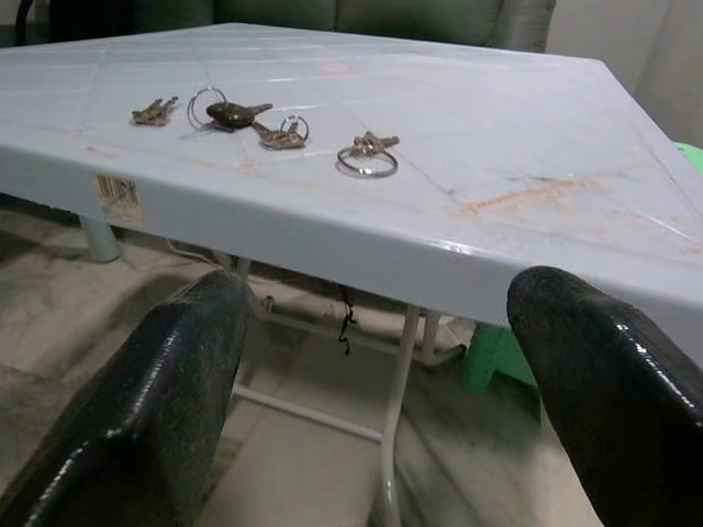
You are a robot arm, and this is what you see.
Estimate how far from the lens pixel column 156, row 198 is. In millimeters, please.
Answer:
That's 265 mm.
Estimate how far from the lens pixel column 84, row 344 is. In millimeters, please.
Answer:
That's 1111 mm.
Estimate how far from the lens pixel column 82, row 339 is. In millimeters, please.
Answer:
That's 1125 mm.
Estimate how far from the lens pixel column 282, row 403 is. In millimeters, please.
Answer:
That's 948 mm.
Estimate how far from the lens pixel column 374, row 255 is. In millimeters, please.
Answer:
That's 230 mm.
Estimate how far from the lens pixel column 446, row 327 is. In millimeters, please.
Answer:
That's 1237 mm.
